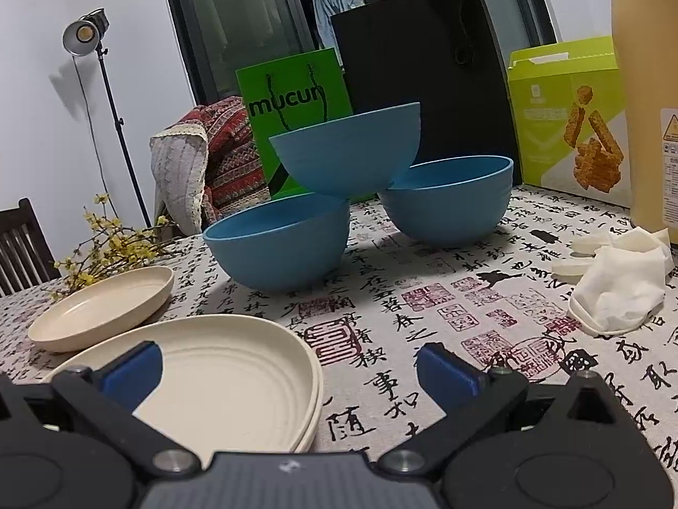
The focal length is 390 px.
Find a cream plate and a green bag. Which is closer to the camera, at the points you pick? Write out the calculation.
Cream plate: at (100, 306), depth ≈ 47.7 cm
Green bag: at (297, 91), depth ≈ 61.3 cm
Compare the depths: 47.7 < 61.3
Closer: cream plate
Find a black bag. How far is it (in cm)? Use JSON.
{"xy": [426, 46], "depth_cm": 51.5}
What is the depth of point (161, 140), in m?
1.261
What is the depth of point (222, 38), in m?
1.948
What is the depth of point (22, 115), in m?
1.276
